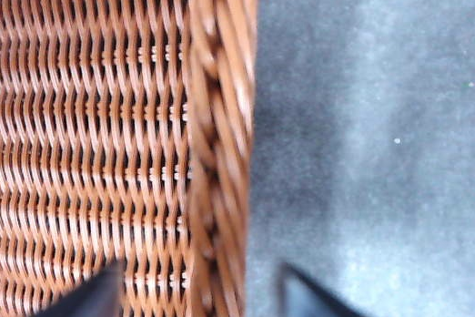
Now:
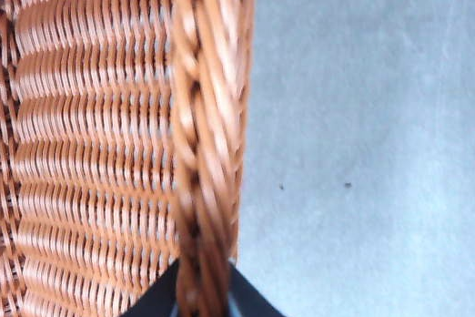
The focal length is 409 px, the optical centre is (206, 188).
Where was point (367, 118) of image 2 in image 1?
out of view
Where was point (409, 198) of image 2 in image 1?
out of view
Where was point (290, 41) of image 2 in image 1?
[395, 88]
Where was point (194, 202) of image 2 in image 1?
moved
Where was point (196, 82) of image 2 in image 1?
moved
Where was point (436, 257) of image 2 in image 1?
out of view
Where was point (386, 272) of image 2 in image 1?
out of view
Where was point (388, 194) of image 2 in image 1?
out of view
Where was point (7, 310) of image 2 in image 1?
out of view
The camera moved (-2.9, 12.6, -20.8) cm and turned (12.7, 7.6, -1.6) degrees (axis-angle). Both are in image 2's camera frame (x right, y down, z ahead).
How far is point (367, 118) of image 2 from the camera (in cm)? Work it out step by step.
In image 1: out of view, so can't triangulate
Estimated depth ≈ 33.3 cm
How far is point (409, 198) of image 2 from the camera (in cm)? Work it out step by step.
In image 1: out of view, so can't triangulate
Estimated depth ≈ 32.3 cm
